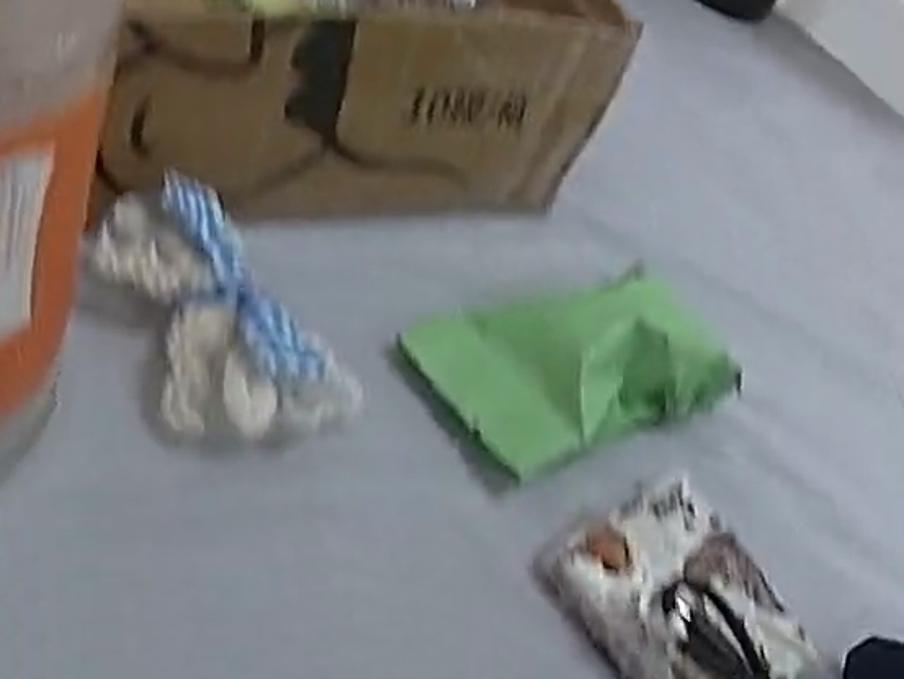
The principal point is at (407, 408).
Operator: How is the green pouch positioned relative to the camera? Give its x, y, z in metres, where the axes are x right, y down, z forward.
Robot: 0.040, -0.018, 0.257
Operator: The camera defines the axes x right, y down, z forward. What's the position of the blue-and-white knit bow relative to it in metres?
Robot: -0.044, -0.025, 0.222
